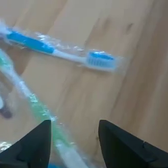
**Question:** left/right distance from the fingertips to the blue toothbrush near (46, 47)
Measure in centimeters.
**Answer:** 2.8 cm to the left

**Question:** left/right distance from the fingertips to the green toothbrush near (27, 96)
Measure in centimeters.
**Answer:** 4.4 cm to the left

**Question:** Approach-axis distance from fingertips to the green toothbrush near (27, 96), please. Measure in centimeters.
**Answer:** 5.9 cm

